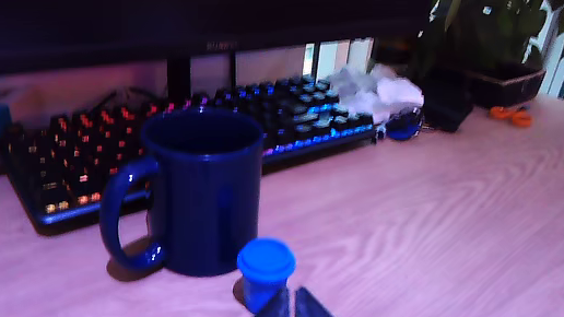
- What would you say the width of the navy mug @ column 200, row 190 is? Give it in centimeters.
- about 10.3 centimeters
- What's the camera's distance to the navy mug @ column 200, row 190? Give it in centimeters.
- about 30.9 centimeters
- I want to know how far the blue capsule @ column 266, row 271 is from the camera. Give it in centimeters.
- about 29.6 centimeters
